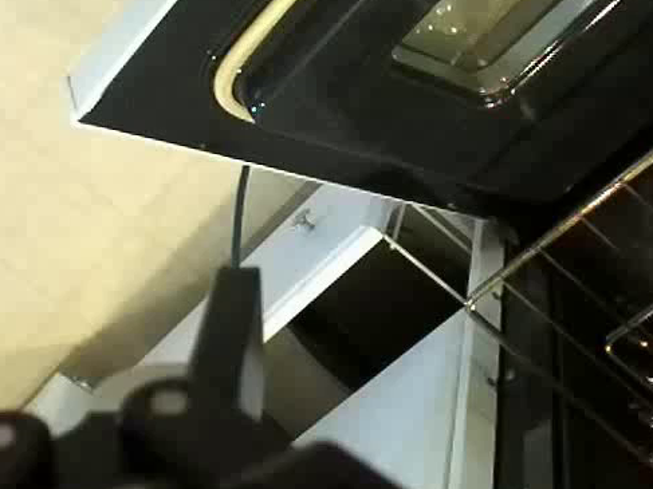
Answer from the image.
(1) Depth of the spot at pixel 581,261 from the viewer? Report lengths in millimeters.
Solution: Roughly 841 millimeters.
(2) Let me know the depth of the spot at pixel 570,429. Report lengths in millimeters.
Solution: Roughly 782 millimeters.
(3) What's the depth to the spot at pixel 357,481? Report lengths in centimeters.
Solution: Roughly 9.5 centimeters.
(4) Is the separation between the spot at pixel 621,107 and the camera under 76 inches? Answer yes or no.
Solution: Yes.
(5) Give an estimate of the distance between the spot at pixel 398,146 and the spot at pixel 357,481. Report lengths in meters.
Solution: Roughly 0.706 meters.
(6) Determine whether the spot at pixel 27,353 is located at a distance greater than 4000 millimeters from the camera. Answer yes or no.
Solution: No.
